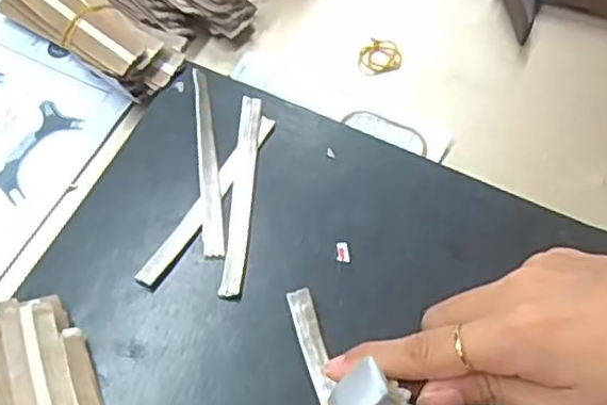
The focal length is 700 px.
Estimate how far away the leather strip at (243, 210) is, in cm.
38.2
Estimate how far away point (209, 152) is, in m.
0.390
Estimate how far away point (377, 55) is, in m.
0.455
